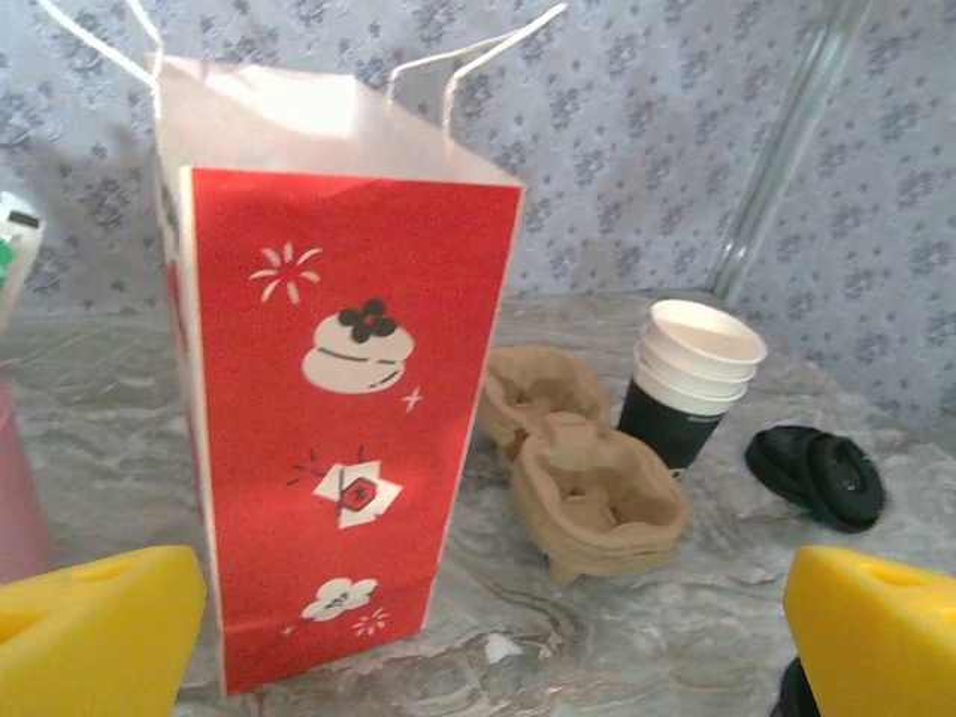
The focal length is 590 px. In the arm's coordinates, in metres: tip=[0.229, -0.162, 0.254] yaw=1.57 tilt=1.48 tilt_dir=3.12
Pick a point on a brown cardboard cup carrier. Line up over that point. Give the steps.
Brown cardboard cup carrier: at (598, 495)
Where the gripper would land: below the picture
Gap right in the picture ≈ 0.123 m
Gap up in the picture ≈ 0.260 m
Picture right, in the arm's axes = (cos(yaw), sin(yaw)) = (cos(1.57), sin(1.57)) = (0.001, 1.000)
Picture up, in the arm's axes = (-sin(yaw), cos(yaw)) = (-1.000, 0.001)
Move = gap right × picture right + gap up × picture up = 0.123 × (0.001, 1.000) + 0.260 × (-1.000, 0.001) = (-0.260, 0.123) m
Goal = tip + move = (0.229, -0.162) + (-0.260, 0.123) = (-0.031, -0.039) m
Length of the move = √((-0.260)² + 0.123²) = 0.288 m
Lined up to begin with (within 0.02 m)? 0.288 ≥ 0.02, so no
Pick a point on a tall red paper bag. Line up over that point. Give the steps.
Tall red paper bag: at (336, 420)
Where the gripper would land: below the picture
Gap right in the picture ≈ -0.048 m
Gap up in the picture ≈ 0.123 m
Picture right, in the arm's axes = (cos(yaw), sin(yaw)) = (cos(1.57), sin(1.57)) = (0.001, 1.000)
Picture up, in the arm's axes = (-sin(yaw), cos(yaw)) = (-1.000, 0.001)
Move = gap right × picture right + gap up × picture up = -0.048 × (0.001, 1.000) + 0.123 × (-1.000, 0.001) = (-0.123, -0.048) m
Goal = tip + move = (0.229, -0.162) + (-0.123, -0.048) = (0.106, -0.210) m
Length of the move = √((-0.123)² + (-0.048)²) = 0.132 m
Lined up to begin with (within 0.02 m)? 0.132 ≥ 0.02, so no
